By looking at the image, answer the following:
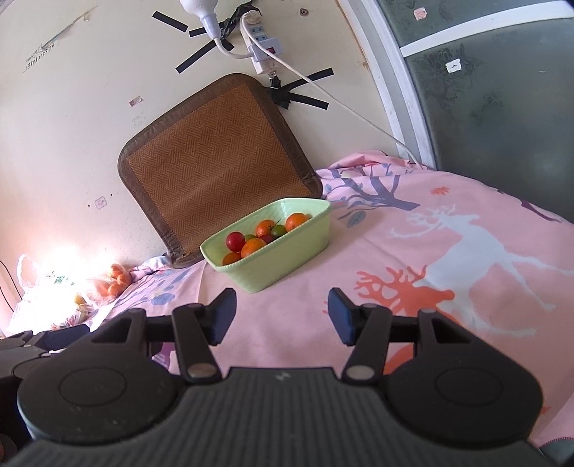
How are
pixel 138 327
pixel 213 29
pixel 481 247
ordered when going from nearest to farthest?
pixel 138 327, pixel 481 247, pixel 213 29

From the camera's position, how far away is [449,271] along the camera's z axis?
212mm

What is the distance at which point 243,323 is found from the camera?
0.28m

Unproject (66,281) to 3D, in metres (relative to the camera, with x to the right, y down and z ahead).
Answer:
(-0.538, 0.128, 0.506)

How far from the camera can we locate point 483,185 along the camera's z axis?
0.30 metres

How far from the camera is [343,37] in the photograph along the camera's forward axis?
0.53 meters

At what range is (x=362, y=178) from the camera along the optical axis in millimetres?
516

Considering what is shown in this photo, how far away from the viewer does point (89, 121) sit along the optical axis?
48.7 centimetres

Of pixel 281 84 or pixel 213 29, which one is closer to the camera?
pixel 213 29

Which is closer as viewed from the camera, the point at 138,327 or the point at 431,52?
the point at 138,327

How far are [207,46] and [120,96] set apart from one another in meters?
0.23

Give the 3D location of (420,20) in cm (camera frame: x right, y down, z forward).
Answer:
(25.8, -38.6, 32.8)

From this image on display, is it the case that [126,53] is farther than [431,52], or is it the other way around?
[126,53]

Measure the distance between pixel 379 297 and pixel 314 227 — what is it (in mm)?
125

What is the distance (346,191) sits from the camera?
51.5cm

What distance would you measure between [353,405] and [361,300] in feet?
0.67

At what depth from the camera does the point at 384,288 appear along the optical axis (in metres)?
0.23

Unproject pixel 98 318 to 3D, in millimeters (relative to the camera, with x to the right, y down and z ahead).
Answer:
(-374, 182, 436)

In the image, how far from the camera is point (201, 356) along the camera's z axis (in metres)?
0.06

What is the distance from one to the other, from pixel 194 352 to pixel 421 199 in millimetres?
382

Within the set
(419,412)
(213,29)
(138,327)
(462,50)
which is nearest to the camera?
(419,412)

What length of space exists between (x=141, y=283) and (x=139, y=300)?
123mm

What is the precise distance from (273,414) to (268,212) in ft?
1.40
